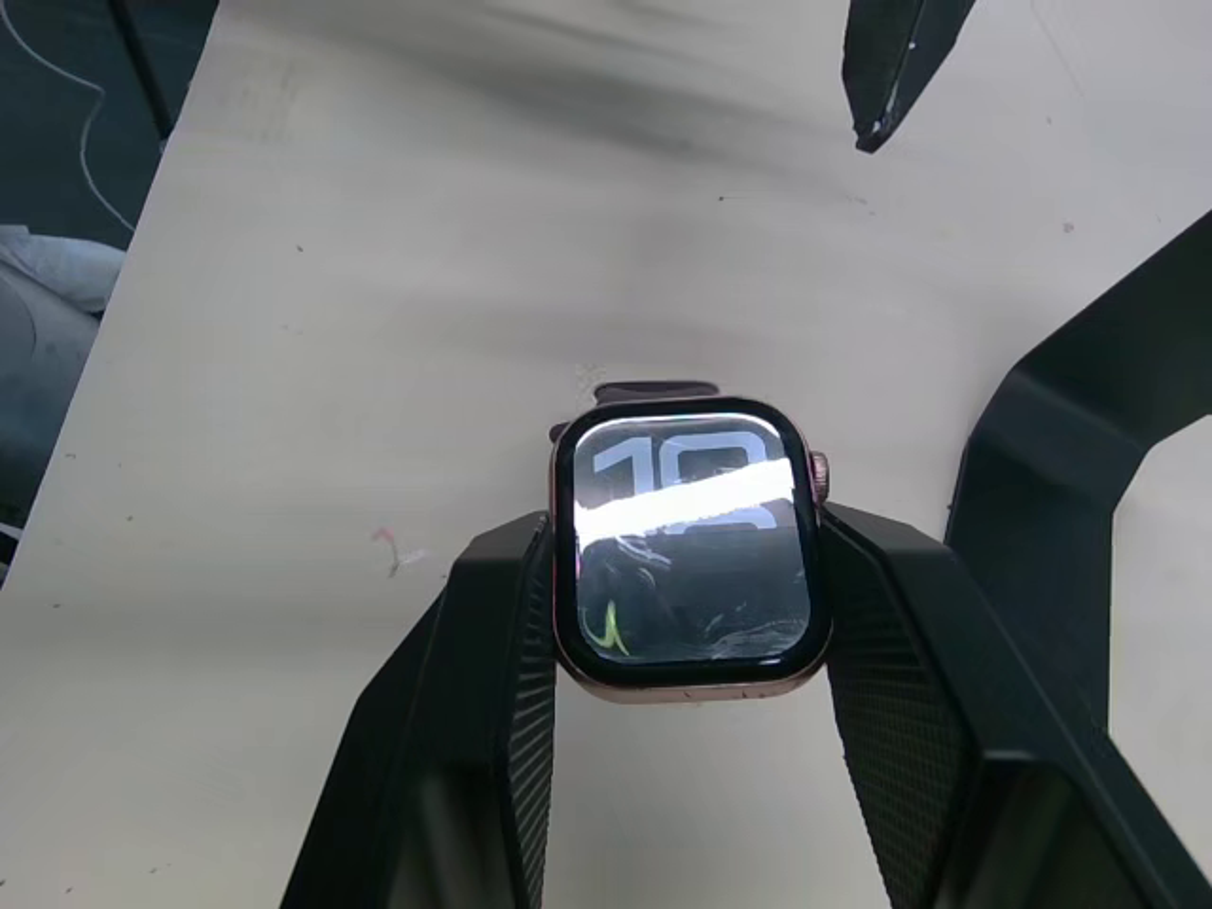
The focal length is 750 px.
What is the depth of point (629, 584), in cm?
8.9
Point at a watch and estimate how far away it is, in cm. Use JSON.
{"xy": [688, 491], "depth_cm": 9.5}
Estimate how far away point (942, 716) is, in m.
0.060
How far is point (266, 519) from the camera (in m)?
0.159
